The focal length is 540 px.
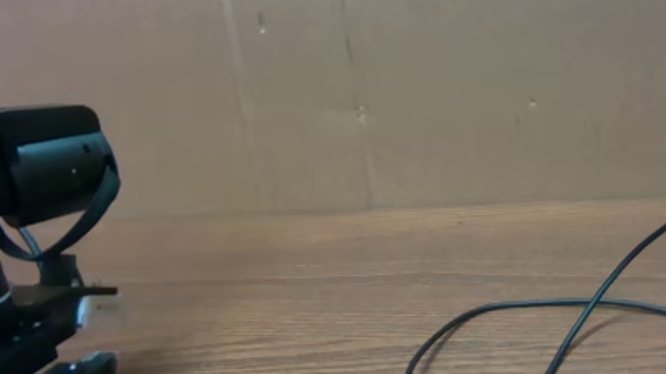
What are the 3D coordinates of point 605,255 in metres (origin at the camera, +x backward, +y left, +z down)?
(-0.460, -0.248, 0.062)

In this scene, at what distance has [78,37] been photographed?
0.70 metres

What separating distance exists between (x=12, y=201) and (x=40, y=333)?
0.08 metres

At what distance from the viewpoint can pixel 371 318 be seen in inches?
17.49

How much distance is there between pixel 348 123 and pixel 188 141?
0.698 feet

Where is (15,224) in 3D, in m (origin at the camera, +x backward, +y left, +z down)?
(-0.335, 0.183, 0.023)

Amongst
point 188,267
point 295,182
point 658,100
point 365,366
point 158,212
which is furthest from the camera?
point 158,212

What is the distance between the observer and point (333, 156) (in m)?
0.66

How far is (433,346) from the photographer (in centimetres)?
39.3

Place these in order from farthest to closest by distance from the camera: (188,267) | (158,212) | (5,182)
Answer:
(158,212)
(188,267)
(5,182)

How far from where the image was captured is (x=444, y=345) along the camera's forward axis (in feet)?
1.28

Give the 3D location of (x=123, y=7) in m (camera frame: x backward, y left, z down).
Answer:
(-0.671, 0.240, -0.207)

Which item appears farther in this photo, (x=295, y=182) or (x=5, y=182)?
(x=295, y=182)

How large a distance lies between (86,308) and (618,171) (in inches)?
20.53

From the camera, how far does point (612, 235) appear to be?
493 mm

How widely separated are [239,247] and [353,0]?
0.987ft

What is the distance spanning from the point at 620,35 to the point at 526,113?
11.9cm

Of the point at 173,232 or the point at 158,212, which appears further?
the point at 158,212

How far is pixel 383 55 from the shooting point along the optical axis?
1.959ft

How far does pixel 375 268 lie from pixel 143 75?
384 mm

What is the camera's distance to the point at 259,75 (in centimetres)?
64.9

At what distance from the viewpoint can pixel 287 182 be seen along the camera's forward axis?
27.03 inches
